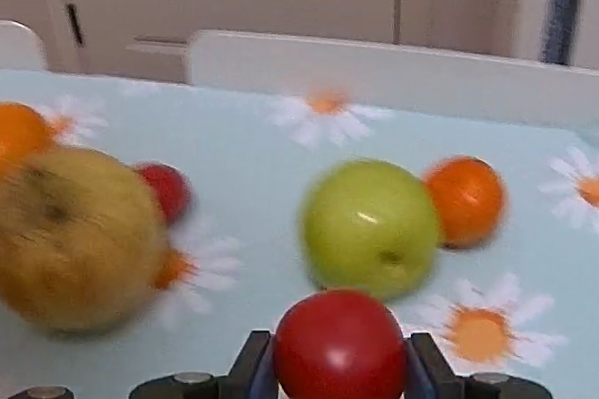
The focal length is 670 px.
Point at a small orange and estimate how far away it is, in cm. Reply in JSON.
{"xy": [468, 195], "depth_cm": 27.1}
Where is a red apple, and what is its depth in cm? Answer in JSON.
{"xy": [175, 187], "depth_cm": 29.6}
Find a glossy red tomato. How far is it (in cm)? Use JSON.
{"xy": [338, 352], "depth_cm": 13.0}
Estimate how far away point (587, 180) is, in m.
0.311
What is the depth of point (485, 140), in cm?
33.5
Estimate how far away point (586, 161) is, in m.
0.320
